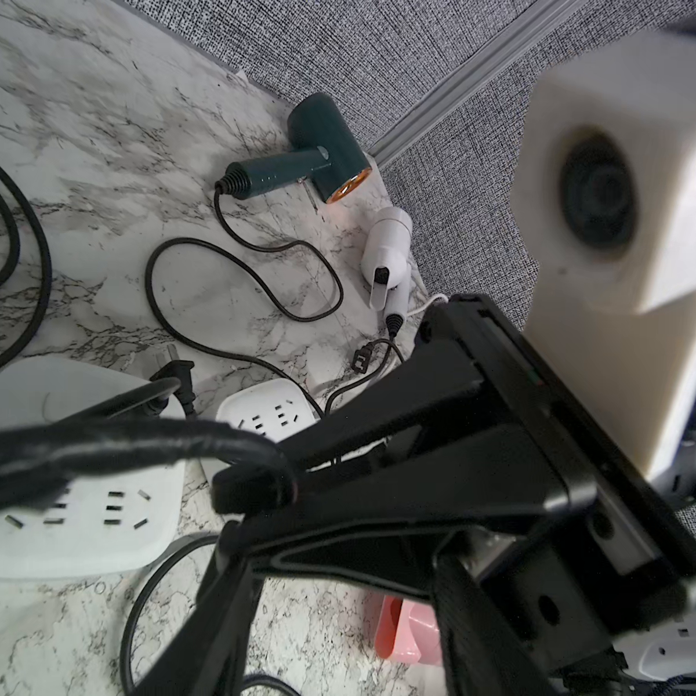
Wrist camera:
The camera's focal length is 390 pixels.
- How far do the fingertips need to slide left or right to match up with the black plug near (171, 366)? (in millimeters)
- Roughly 104 mm left.
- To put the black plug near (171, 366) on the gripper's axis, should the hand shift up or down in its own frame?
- Move down.
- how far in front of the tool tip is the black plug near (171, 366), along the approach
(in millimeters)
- 155 mm from the fingertips.
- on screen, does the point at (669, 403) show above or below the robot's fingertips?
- In the photo, the point at (669, 403) is above the robot's fingertips.
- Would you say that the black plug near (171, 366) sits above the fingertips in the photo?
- Yes.
